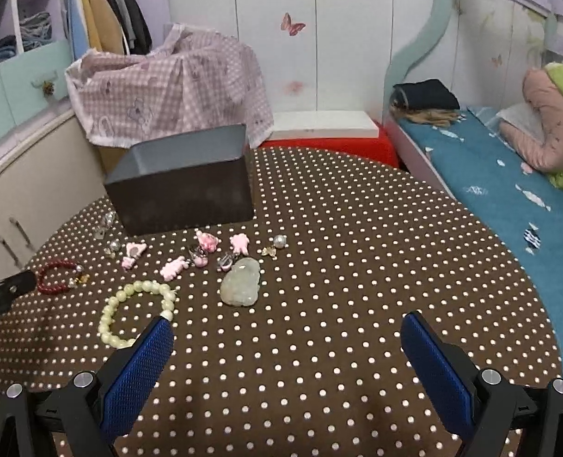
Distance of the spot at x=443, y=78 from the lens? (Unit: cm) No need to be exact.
128 centimeters.
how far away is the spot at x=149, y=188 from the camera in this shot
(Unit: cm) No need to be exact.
24 centimeters.
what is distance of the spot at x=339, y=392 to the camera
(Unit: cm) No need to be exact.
15 centimeters.
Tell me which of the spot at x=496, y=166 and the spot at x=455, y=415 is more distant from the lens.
The spot at x=496, y=166.
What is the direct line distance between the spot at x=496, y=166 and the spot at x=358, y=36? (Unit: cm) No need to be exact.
93 centimeters.
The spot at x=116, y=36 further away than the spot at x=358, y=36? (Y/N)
N.
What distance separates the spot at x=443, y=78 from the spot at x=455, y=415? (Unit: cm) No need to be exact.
176 centimeters.
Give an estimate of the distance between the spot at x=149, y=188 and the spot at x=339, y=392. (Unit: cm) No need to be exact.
23 centimeters.
